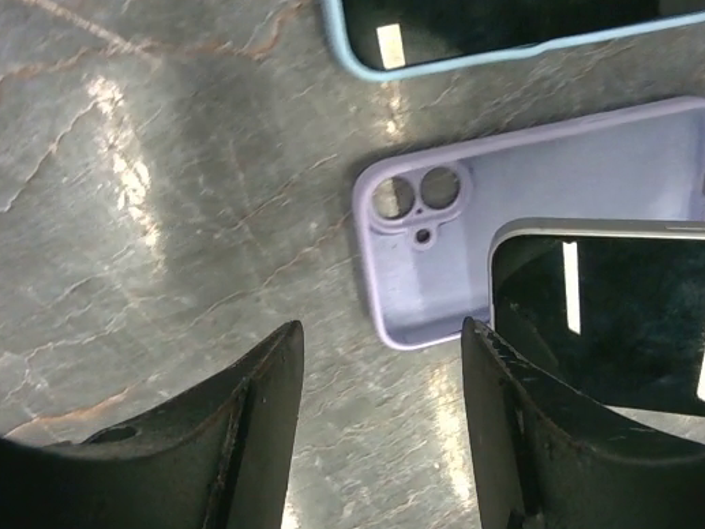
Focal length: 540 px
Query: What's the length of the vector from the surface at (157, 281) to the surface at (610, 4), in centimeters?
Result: 17.8cm
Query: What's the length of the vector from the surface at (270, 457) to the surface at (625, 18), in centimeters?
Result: 17.6cm
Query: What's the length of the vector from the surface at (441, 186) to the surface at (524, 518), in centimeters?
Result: 13.5cm
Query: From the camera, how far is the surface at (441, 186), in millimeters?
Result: 195mm
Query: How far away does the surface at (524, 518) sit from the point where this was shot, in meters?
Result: 0.079m
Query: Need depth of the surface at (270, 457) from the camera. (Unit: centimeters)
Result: 10.7cm
